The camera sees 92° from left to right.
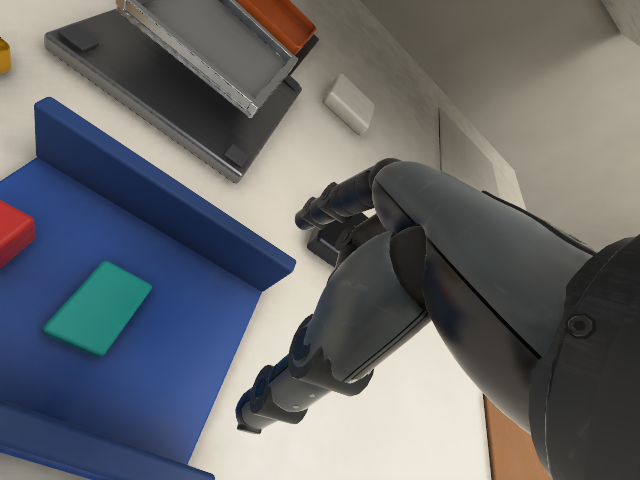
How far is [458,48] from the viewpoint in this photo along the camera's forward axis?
47.42 inches

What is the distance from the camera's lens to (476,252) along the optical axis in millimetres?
67

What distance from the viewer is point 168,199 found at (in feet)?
0.811

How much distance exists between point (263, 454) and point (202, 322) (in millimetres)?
123

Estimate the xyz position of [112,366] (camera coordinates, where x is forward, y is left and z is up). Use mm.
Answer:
(222, 147, -90)

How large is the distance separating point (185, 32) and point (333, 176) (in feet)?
0.873

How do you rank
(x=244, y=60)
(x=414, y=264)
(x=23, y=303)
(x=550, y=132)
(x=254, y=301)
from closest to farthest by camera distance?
(x=414, y=264) → (x=23, y=303) → (x=254, y=301) → (x=244, y=60) → (x=550, y=132)

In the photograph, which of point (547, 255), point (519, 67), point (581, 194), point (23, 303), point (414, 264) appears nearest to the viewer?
point (547, 255)

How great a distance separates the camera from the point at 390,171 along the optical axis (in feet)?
0.387

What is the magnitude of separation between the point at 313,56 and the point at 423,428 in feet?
2.247

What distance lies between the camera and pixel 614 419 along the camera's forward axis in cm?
3.9

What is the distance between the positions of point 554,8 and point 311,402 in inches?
59.04

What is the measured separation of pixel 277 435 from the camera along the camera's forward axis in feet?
0.914

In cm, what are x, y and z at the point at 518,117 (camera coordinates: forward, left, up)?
(133.0, -84.6, 52.2)

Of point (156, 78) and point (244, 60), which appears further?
point (244, 60)

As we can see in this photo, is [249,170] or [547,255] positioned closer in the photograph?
[547,255]

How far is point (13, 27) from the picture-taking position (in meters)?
0.295

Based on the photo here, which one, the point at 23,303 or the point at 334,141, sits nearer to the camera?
the point at 23,303

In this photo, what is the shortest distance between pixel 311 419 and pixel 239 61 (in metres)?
0.412

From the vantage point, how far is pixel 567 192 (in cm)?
151.9

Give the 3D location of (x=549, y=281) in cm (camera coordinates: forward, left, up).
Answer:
(5.7, -4.2, -0.8)

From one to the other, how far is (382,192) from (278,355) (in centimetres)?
24.8

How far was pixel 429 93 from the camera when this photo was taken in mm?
1058
